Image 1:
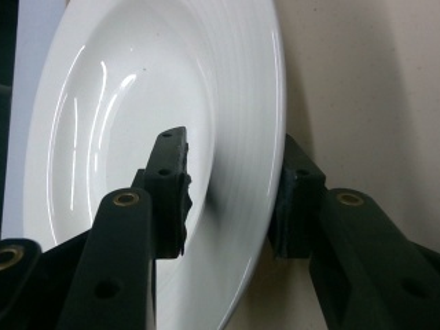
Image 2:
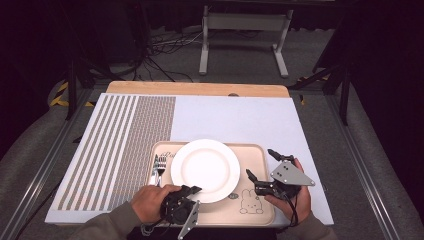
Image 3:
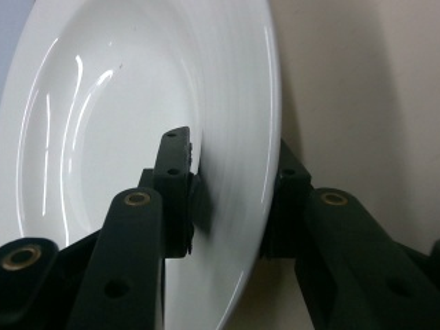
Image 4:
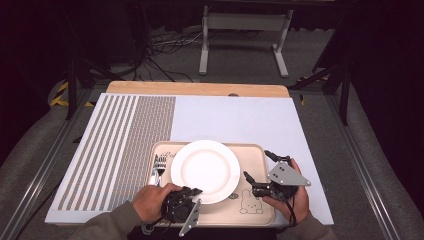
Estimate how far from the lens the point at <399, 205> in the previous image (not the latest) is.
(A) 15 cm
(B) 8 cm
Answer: B
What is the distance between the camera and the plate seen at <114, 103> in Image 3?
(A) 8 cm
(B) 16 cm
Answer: B
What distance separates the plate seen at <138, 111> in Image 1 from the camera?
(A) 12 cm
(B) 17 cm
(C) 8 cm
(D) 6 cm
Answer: B
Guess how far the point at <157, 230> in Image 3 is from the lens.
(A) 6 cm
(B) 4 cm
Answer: A
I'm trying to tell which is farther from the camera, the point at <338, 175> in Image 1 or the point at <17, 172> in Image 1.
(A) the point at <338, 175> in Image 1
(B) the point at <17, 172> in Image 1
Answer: B
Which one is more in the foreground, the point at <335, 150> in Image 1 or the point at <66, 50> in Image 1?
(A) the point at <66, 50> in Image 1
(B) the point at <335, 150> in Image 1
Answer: B
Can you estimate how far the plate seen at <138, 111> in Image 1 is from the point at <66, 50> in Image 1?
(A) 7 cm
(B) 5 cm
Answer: A
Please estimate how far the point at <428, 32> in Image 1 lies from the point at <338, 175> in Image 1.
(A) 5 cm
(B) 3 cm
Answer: A
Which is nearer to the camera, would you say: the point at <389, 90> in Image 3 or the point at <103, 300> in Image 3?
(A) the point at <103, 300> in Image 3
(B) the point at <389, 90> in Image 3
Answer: A
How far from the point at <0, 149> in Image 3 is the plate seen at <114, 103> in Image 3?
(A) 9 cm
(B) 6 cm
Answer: A
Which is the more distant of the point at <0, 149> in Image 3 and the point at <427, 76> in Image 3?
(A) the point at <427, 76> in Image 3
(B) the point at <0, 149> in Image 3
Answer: B
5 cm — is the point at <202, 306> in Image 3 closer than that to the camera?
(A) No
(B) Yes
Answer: A
